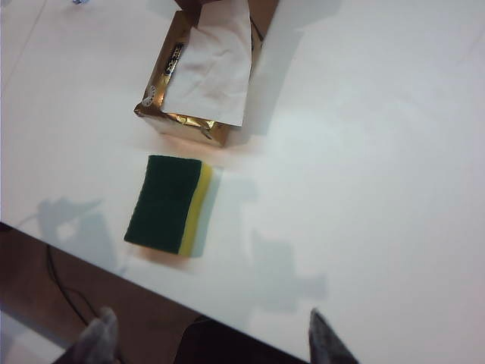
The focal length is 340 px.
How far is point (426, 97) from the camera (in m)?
0.328
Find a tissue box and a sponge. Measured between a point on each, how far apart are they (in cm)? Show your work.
Tissue box: at (189, 127), depth ≈ 35.9 cm
Sponge: at (167, 210), depth ≈ 36.8 cm
Offset across the image ≈ 9.1 cm
Depth offset = 36.8 - 35.9 = 0.9 cm
Straight-line distance = √(offset across the image² + depth offset²) = √(9.1² + 0.9²) = 9.1 cm
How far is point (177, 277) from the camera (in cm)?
37.3
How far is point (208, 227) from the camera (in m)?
0.375
